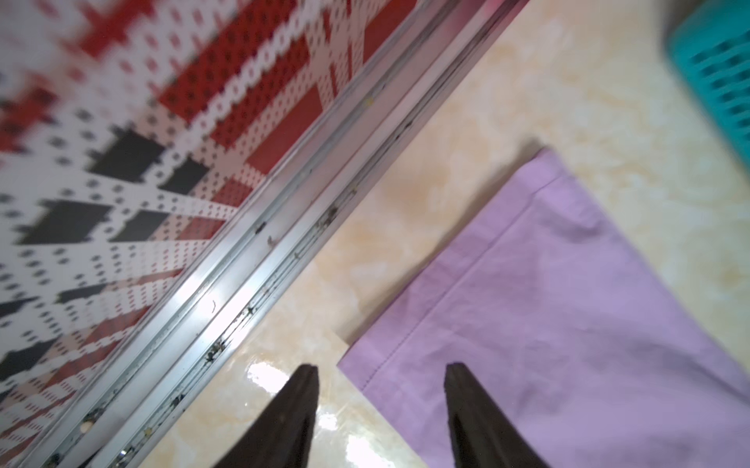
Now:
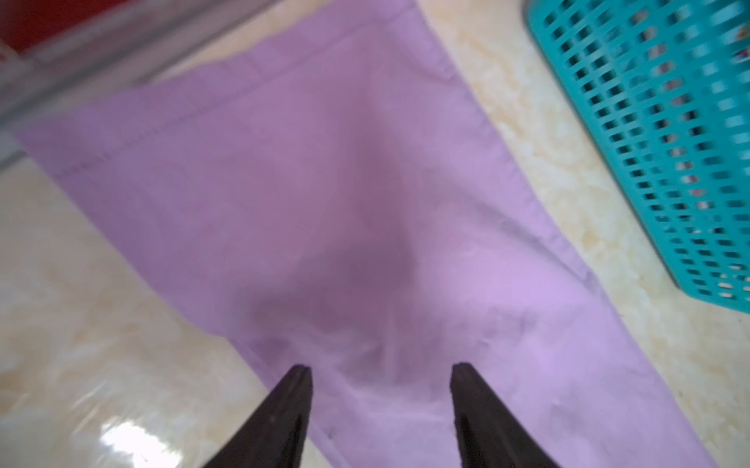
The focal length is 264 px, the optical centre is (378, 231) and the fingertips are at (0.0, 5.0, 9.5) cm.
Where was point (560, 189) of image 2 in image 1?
[697, 229]
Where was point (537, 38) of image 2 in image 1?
[680, 70]
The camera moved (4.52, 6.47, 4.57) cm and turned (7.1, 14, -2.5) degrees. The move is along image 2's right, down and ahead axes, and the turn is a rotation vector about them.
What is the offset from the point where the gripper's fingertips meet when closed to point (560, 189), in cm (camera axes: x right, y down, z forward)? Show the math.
In image 1: (697, 229)
Lens distortion: small
Corrected for the turn = (697, 229) rotated by (-7.1, -14, 2.5) degrees = (574, 269)
Disparity in y = 269 - 189 = 80 px
Pixels from centre = 269 - 231 = 38 px
Depth = (focal length · move down - pixels from centre · move ahead) / disparity = (264 · 6.47 - 38 · 4.57) / 80 = (1708.08 - 173.66) / 80 = 1534.42 / 80 = 19.2 cm
Right of the camera ≈ 13.3 cm
Down from the camera ≈ -2.8 cm
Offset = (right, down, depth) - fingertips = (13.3, -2.8, 19.2) - (0.0, 5.0, 9.5) = (13.3, -7.8, 9.7) cm
Between the fingers? no
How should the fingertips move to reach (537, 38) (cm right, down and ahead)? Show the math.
In image 1: (680, 70)
Lens distortion: small
Corrected for the turn = (680, 70) rotated by (-7.1, -14, 2.5) degrees = (555, 146)
Disparity in y = 146 - 38 = 108 px
Pixels from centre = 146 - 231 = -85 px
Depth = (focal length · move down - pixels from centre · move ahead) / disparity = (264 · 6.47 - (-85) · 4.57) / 108 = (1708.08 - (-388.45)) / 108 = 2096.53 / 108 = 19.4 cm
Right of the camera ≈ 11.7 cm
Down from the camera ≈ -13.3 cm
Offset = (right, down, depth) - fingertips = (11.7, -13.3, 19.4) - (0.0, 5.0, 9.5) = (11.7, -18.3, 9.9) cm
Between the fingers? no
